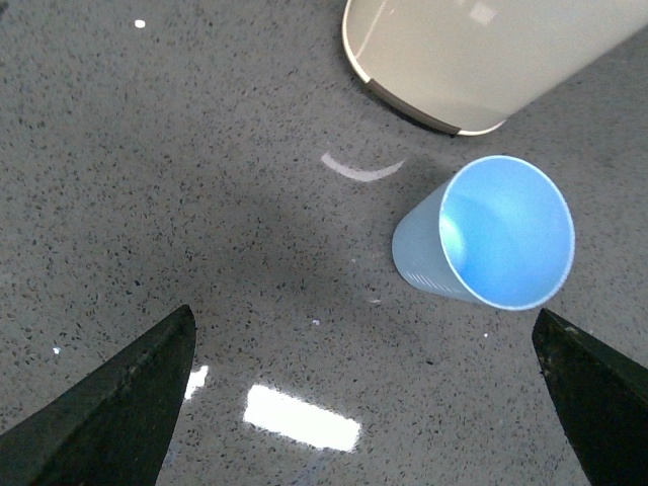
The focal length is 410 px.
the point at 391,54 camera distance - 235 mm.
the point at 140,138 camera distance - 239 mm.
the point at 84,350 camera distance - 213 mm.
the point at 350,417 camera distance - 245 mm.
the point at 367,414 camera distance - 247 mm.
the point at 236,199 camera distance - 248 mm.
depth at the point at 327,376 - 246 mm.
